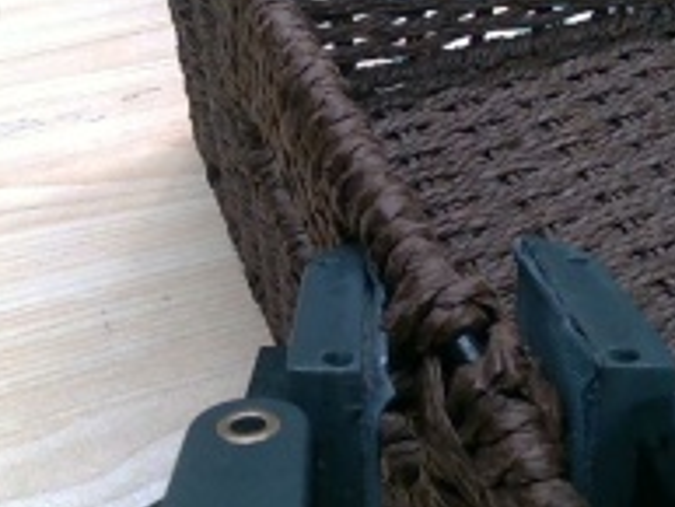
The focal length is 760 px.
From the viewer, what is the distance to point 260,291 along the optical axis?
0.219 m

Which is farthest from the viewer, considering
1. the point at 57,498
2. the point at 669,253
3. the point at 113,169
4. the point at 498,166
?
the point at 113,169

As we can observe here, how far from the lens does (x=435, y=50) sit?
26.2 cm

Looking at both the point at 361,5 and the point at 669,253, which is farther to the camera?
the point at 361,5

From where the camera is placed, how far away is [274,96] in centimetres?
13.7

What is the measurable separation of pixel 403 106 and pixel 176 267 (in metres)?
0.093

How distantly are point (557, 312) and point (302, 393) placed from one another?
0.031m

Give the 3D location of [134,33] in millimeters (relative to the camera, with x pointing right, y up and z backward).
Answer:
(-81, 89, -310)

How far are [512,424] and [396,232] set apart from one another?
0.028 m

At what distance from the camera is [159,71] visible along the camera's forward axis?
0.296m

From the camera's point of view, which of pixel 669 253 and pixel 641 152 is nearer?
pixel 669 253

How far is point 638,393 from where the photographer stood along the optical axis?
0.076m

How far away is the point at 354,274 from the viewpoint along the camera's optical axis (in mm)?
94

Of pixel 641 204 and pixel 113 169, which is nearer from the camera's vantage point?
pixel 641 204

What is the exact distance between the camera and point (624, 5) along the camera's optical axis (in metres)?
0.274

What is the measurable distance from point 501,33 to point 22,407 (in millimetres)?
196

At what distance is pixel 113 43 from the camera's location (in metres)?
0.306

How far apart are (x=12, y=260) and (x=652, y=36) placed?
0.234 meters

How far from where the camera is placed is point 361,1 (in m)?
0.243

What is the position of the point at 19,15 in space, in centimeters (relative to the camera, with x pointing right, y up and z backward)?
(-13.1, 9.8, -31.8)

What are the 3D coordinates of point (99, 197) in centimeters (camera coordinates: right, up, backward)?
(-7.9, 1.9, -25.8)

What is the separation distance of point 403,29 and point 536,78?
1.97 inches

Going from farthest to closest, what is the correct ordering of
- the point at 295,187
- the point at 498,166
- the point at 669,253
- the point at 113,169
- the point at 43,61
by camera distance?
the point at 43,61 > the point at 113,169 > the point at 498,166 > the point at 669,253 > the point at 295,187
